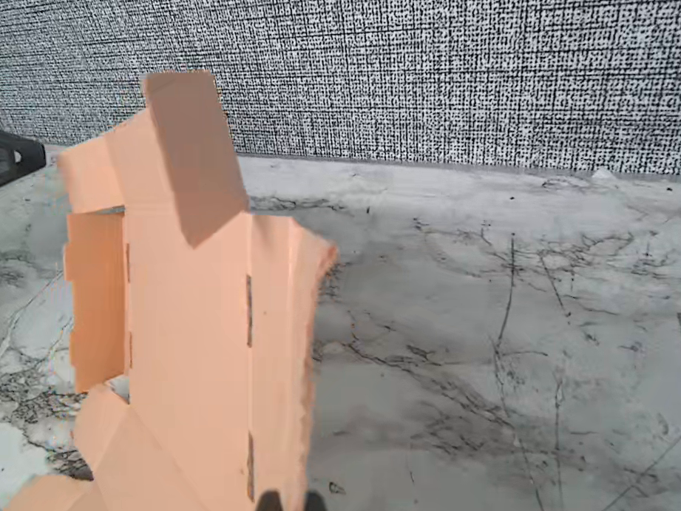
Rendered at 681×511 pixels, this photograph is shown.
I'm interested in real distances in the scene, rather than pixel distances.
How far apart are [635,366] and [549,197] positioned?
0.150 metres

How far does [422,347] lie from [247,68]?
1.136ft

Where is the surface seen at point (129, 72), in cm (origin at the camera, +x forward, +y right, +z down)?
(57.6, -25.9, -20.8)

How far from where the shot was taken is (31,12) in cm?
57.4

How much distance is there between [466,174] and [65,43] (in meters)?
0.508

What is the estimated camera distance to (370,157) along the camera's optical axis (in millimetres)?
518

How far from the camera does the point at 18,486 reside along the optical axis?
0.924 ft

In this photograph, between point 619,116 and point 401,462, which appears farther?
point 619,116

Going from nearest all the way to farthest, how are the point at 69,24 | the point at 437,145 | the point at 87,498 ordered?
the point at 87,498
the point at 437,145
the point at 69,24

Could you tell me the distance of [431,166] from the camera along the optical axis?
18.35 inches

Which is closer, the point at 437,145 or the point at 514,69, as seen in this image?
the point at 514,69

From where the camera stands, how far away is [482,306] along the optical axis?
0.331 metres

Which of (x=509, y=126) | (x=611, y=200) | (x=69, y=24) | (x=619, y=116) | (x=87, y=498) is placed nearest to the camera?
(x=87, y=498)

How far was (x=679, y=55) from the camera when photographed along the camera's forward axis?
38.0 centimetres

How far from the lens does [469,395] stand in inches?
11.26

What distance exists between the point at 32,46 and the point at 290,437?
70.7cm

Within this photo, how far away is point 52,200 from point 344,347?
1.318 ft

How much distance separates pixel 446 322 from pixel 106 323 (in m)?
0.203

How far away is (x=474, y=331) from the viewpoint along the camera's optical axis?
0.318 metres

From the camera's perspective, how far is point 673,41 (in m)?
0.377

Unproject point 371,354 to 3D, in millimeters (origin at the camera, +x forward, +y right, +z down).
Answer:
(315, 17, 57)

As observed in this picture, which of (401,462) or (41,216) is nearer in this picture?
(401,462)

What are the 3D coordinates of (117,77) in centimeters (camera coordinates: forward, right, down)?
(58.6, -27.7, -20.6)
